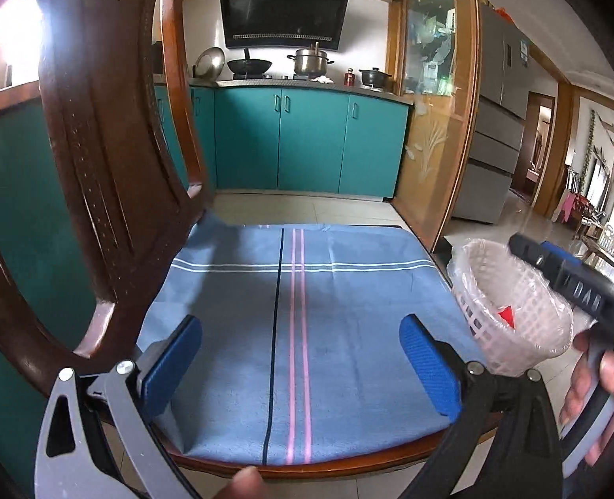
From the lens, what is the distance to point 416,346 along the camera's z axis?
94mm

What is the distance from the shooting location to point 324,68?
135.4 centimetres

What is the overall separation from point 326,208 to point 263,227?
1.14 metres

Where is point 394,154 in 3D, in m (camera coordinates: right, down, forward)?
(0.608, -0.655, 1.507)

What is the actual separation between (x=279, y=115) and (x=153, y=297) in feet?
4.64

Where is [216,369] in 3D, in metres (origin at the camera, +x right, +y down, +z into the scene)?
(-0.093, 0.124, 0.217)

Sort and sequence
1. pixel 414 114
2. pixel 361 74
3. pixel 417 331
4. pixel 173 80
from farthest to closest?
pixel 361 74 → pixel 414 114 → pixel 173 80 → pixel 417 331

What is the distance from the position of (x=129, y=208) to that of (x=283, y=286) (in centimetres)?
22.0

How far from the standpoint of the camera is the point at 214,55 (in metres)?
1.18

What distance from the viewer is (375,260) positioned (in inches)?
15.22

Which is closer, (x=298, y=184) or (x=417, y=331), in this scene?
(x=417, y=331)

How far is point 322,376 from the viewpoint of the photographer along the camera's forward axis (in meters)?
0.22

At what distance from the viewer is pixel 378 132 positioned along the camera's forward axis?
1.42m

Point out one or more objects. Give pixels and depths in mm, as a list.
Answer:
- striped blue towel [293, 335]: 265 mm

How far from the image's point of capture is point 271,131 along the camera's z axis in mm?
1381

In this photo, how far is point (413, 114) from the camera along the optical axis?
132.2 cm

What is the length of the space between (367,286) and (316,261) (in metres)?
0.09
